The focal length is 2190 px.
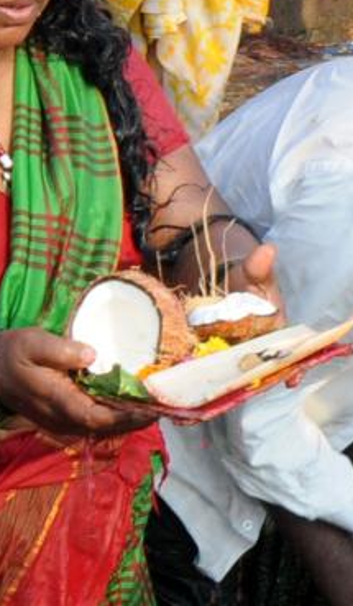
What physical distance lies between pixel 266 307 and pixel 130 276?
229 mm

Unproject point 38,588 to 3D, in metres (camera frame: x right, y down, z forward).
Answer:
(-0.21, 0.44, 3.33)

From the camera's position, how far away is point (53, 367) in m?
2.80

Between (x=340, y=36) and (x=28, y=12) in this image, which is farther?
(x=340, y=36)

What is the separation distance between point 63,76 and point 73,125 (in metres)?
0.09

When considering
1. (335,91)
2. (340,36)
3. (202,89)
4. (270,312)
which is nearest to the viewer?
(270,312)

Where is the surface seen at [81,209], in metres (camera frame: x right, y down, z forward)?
(-0.15, -0.14, 3.35)

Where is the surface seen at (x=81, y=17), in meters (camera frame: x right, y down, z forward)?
(-0.15, -0.45, 3.48)

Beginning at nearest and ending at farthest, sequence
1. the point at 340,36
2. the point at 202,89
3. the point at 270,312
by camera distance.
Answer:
the point at 270,312 < the point at 202,89 < the point at 340,36

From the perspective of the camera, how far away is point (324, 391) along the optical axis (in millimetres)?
3857

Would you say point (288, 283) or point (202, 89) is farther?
point (202, 89)

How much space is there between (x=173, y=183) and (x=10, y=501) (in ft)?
2.08

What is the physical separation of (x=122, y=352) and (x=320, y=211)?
69cm

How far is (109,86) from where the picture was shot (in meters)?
3.49

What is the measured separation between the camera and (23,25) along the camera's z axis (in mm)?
3277

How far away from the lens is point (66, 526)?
11.0 ft

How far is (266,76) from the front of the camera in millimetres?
6411

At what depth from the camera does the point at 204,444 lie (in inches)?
151

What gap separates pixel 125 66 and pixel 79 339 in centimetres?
71

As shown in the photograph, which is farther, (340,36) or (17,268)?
(340,36)

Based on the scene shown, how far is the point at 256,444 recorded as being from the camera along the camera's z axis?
143 inches

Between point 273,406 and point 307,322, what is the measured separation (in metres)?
0.15

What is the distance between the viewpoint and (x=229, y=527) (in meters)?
3.85
